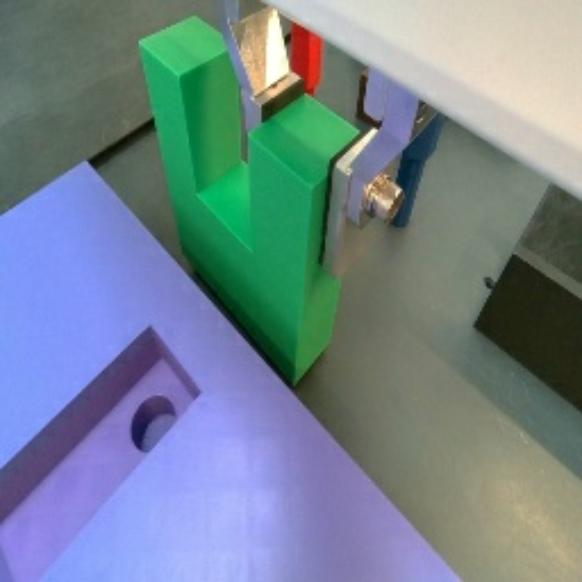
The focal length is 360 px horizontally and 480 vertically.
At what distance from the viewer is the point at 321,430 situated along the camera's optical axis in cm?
12.7

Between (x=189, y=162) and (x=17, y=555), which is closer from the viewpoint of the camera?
(x=17, y=555)

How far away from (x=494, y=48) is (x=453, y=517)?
0.156 metres

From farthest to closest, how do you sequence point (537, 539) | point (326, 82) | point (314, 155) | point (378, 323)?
point (326, 82) > point (378, 323) > point (537, 539) > point (314, 155)

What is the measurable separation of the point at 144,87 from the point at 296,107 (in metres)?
0.218

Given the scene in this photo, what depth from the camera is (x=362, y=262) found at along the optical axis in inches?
9.29

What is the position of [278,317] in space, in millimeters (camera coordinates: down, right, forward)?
(9, -3, 173)

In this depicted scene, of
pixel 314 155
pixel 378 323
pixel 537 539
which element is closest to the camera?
pixel 314 155

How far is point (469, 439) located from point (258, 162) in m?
0.147

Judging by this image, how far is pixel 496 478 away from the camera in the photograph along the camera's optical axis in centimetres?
17.0

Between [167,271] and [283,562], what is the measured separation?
10.2cm

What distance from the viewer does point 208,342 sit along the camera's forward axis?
0.472 ft

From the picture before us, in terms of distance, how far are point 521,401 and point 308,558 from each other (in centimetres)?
14.6

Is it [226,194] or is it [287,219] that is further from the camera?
[226,194]

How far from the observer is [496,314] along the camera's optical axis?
197 mm

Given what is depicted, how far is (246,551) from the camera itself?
0.109m

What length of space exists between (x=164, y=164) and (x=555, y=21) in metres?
0.177

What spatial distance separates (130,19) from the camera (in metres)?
0.292

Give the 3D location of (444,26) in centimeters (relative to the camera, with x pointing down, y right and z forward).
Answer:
(-3.6, 2.8, 6.3)

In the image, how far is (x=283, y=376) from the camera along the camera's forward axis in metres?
0.198

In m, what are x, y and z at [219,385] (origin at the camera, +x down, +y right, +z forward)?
(0.026, -0.025, 0.135)

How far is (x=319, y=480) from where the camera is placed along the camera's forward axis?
4.67 inches

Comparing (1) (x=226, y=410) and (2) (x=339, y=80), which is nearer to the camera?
(1) (x=226, y=410)
